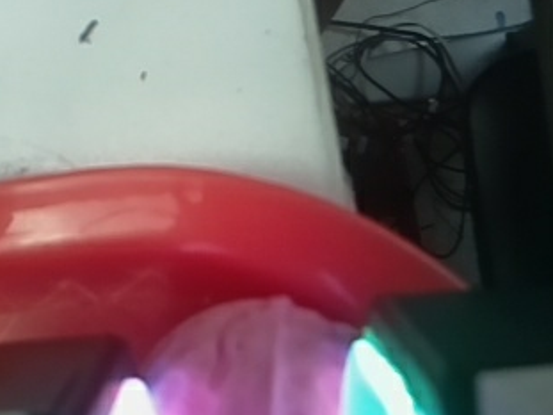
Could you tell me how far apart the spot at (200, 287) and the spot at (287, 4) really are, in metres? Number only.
0.044
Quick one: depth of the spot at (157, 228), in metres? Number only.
0.067
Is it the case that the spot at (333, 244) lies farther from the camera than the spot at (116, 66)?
no
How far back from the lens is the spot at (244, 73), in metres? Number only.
0.087
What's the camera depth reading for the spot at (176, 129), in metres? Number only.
0.087
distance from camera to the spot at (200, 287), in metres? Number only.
0.079
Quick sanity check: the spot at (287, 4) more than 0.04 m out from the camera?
yes
